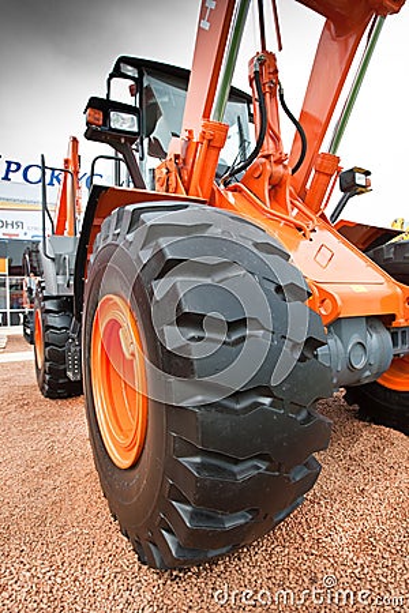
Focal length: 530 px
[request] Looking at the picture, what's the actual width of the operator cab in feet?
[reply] About 4.3 ft
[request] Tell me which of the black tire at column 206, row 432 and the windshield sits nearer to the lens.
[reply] The black tire
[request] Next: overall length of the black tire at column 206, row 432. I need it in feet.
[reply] About 4.6 ft
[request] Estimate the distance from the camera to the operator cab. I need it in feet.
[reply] About 13.8 ft
